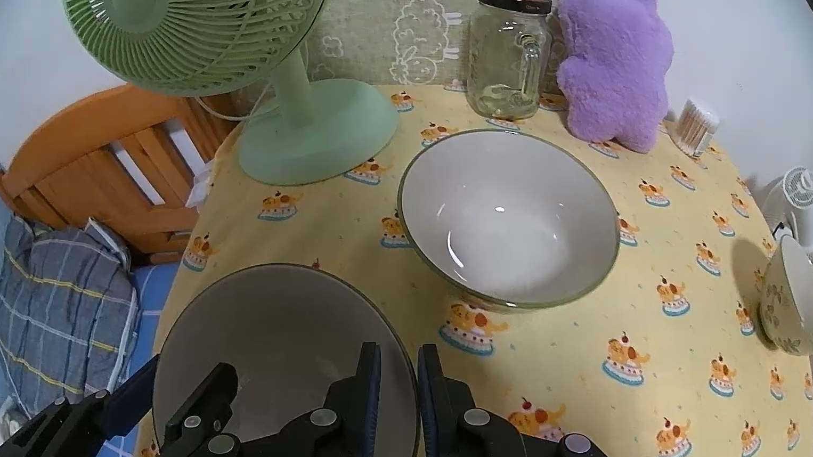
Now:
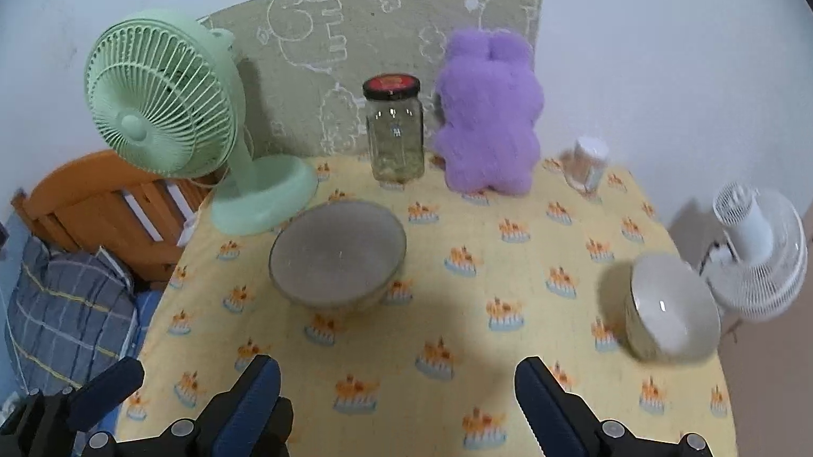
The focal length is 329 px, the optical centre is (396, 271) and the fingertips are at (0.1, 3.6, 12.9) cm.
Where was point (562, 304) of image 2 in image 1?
[713, 285]
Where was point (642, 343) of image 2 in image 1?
[789, 332]
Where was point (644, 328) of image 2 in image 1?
[799, 319]
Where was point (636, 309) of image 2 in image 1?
[793, 297]
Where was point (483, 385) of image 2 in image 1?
[670, 387]
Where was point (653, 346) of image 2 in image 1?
[802, 337]
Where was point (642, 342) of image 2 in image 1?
[786, 330]
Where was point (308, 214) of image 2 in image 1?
[436, 145]
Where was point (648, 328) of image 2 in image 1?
[802, 318]
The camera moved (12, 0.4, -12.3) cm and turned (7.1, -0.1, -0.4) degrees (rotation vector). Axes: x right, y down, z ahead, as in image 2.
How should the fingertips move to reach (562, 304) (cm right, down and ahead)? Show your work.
Same point in image 1: (713, 285)
Lens distortion: too large to triangulate
Depth by eye ≈ 31.8 cm
Right of the camera ≈ 17.7 cm
Down from the camera ≈ 3.5 cm
Offset = (right, down, depth) - fingertips = (17.7, 3.5, 31.8) - (0.1, 3.6, 12.9) = (17.6, -0.1, 18.9) cm
Between the fingers? no
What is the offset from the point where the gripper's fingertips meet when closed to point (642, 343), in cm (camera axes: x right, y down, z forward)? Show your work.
Same point in image 1: (789, 332)
Lens distortion: too large to triangulate
Depth by eye ≈ 23.0 cm
Right of the camera ≈ 22.2 cm
Down from the camera ≈ 6.5 cm
Offset = (right, down, depth) - fingertips = (22.2, 6.5, 23.0) - (0.1, 3.6, 12.9) = (22.1, 2.9, 10.1) cm
Between the fingers? no
